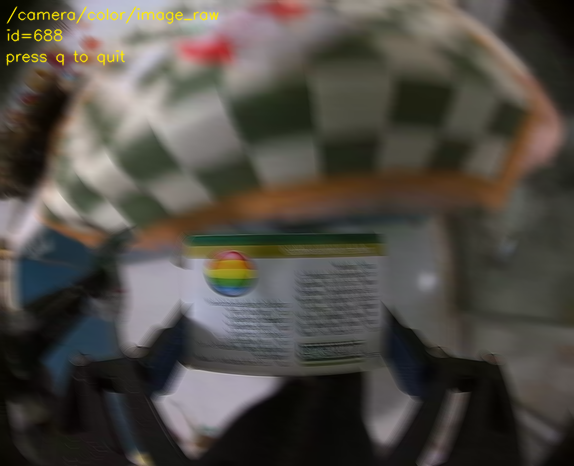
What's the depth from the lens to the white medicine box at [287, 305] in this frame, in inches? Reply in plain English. 3.7 inches, roughly.
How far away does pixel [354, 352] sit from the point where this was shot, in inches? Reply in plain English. 3.5 inches, roughly.
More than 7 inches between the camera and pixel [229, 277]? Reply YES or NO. NO
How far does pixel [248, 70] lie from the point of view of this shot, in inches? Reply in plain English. 4.6 inches.
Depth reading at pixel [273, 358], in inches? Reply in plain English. About 3.5 inches.
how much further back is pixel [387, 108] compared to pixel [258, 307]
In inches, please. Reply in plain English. Around 2.0 inches, I think.
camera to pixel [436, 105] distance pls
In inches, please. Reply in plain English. Looks like 5.1 inches.
